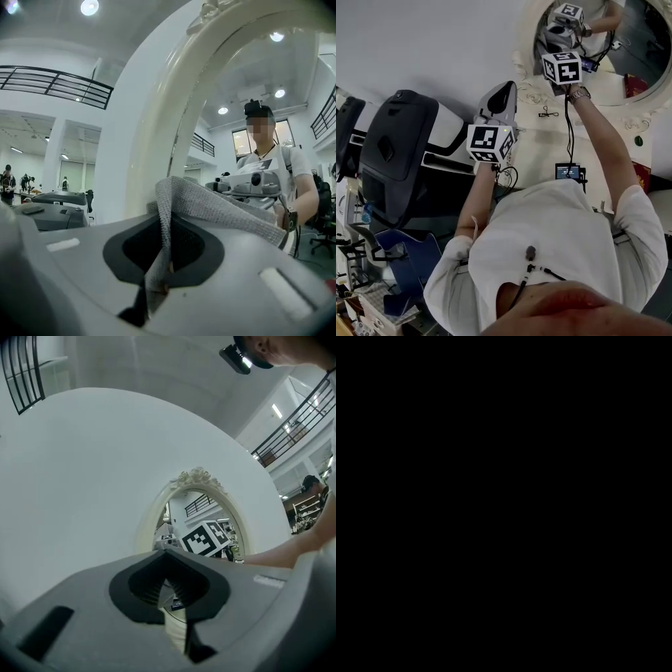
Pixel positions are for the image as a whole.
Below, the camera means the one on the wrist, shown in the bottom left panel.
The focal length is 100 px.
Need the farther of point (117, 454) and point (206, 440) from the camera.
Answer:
Point (206, 440)
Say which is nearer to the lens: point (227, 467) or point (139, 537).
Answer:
Point (139, 537)
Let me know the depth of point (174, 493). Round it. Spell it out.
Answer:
Thirty-six centimetres
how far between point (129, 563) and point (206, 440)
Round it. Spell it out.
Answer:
Eighty-eight centimetres
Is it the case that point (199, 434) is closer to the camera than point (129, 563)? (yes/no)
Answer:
No
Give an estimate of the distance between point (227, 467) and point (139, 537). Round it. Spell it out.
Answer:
Sixty-eight centimetres
